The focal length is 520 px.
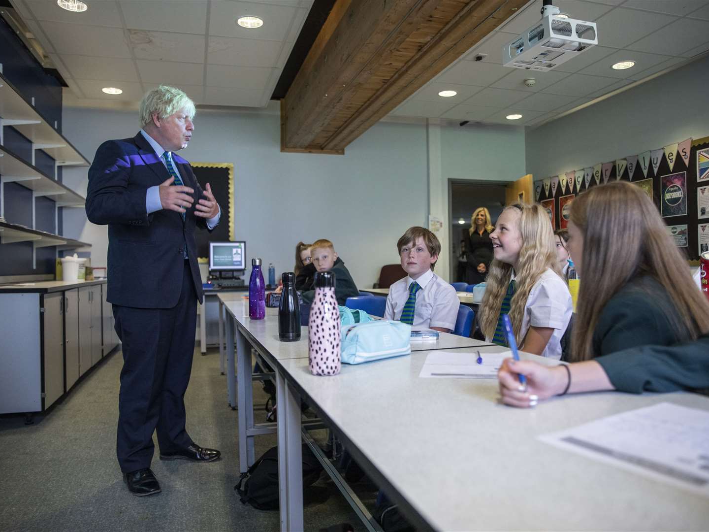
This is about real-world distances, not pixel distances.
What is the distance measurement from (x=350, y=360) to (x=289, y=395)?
0.18 m

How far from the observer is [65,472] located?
2312 mm

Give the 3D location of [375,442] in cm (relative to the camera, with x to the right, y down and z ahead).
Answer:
(3, 23, 68)

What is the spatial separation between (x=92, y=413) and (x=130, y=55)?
292 cm

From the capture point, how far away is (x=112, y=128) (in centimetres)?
593

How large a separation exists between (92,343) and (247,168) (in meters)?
2.84

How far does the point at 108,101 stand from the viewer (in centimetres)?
579

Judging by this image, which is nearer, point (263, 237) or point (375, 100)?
point (375, 100)

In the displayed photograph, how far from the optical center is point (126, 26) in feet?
12.7

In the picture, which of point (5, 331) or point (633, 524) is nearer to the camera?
point (633, 524)

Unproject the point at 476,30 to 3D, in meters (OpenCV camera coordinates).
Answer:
(0.76, -1.47, 3.27)

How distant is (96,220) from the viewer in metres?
1.93

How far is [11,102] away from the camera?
3.51 metres

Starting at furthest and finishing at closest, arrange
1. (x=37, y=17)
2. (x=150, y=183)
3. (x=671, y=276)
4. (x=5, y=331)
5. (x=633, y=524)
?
(x=37, y=17) → (x=5, y=331) → (x=150, y=183) → (x=671, y=276) → (x=633, y=524)

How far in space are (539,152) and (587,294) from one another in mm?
6560

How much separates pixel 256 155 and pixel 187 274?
4.38 m

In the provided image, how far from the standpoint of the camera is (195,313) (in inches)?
90.6

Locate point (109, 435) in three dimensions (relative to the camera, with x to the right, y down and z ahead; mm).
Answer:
(-1329, 918, 2832)

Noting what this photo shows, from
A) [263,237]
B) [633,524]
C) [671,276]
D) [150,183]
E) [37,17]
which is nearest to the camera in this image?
[633,524]

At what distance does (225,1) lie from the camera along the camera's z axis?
354cm

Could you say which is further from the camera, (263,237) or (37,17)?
(263,237)

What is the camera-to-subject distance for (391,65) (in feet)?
12.7

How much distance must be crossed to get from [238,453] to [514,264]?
1591mm
